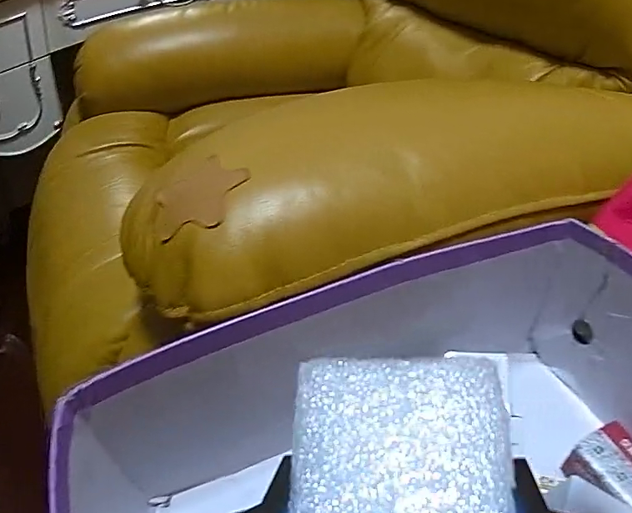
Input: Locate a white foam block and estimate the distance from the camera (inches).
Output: (x=404, y=483), 4.2 inches
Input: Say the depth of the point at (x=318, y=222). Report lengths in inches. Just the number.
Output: 10.1
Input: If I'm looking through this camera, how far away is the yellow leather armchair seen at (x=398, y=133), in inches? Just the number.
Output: 11.8
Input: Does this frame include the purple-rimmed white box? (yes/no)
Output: yes
